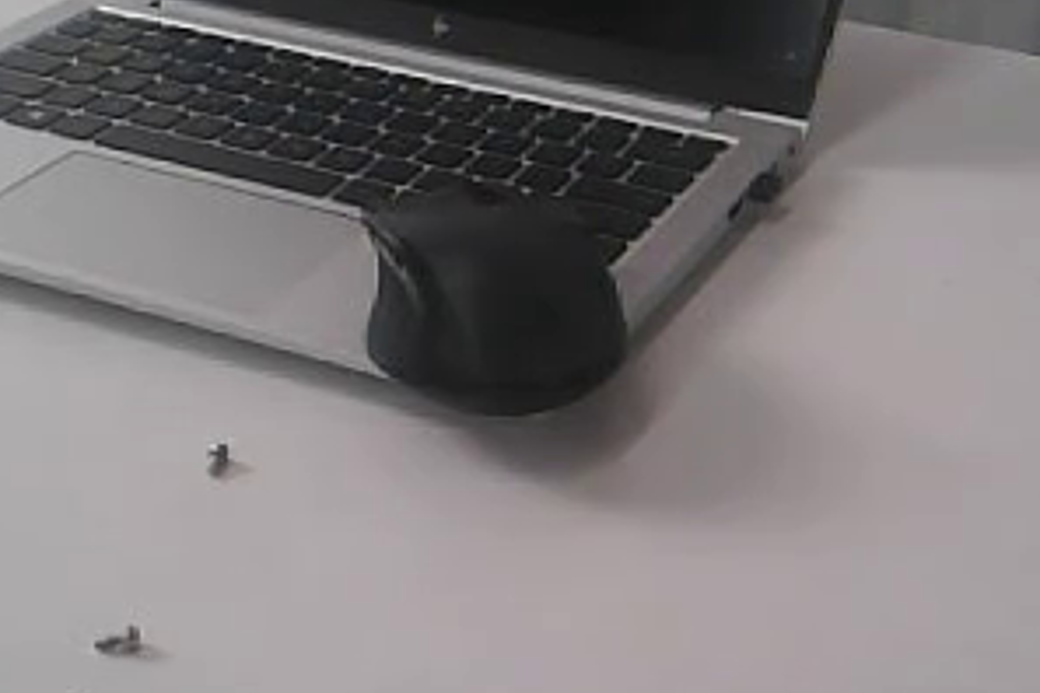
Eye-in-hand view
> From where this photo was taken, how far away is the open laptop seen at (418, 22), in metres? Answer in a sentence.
The open laptop seen at (418, 22) appears at a camera distance of 0.648 metres.
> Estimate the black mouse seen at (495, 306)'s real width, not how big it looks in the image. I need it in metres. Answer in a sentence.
The real-world width of the black mouse seen at (495, 306) is close to 0.067 metres.
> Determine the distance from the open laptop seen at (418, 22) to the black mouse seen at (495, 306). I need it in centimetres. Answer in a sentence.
distance from the open laptop seen at (418, 22) to the black mouse seen at (495, 306) is roughly 24.7 centimetres
